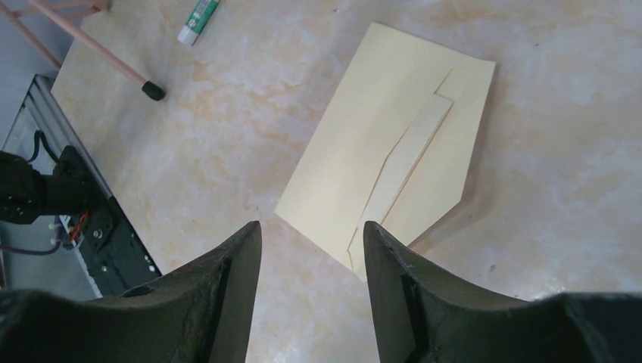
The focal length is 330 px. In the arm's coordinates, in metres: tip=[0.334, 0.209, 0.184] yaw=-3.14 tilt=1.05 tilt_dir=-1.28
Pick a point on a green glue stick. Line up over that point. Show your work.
Green glue stick: at (192, 28)
Spot straight below the gripper: (397, 224)
Offset right in the picture ≈ -0.260 m
Offset up in the picture ≈ 0.253 m
Picture right, in the arm's axes = (cos(yaw), sin(yaw)) = (cos(-3.14), sin(-3.14)) = (-1.000, -0.002)
Picture up, in the arm's axes = (-sin(yaw), cos(yaw)) = (0.002, -1.000)
Move = offset right · picture right + offset up · picture up = -0.260 · (-1.000, -0.002) + 0.253 · (0.002, -1.000) = (0.261, -0.252) m
Goal = tip + move = (0.334, 0.209) + (0.261, -0.252) = (0.595, -0.043) m
Length of the move = √(0.261² + (-0.252)²) = 0.363 m
Lined up to begin with (within 0.02 m)? 0.363 ≥ 0.02, so no
